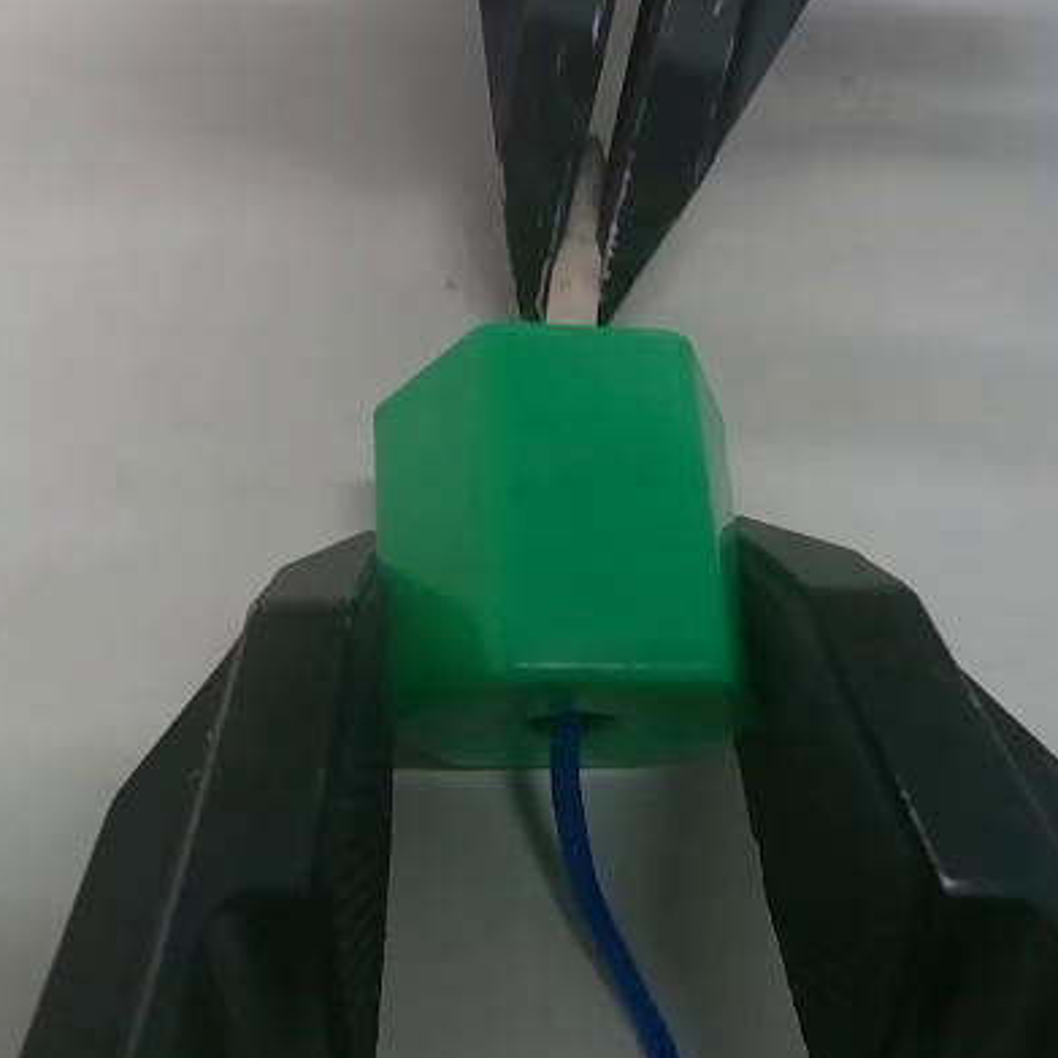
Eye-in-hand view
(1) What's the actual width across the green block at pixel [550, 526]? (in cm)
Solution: approx. 2.7 cm
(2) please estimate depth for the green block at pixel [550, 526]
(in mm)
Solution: approx. 79 mm
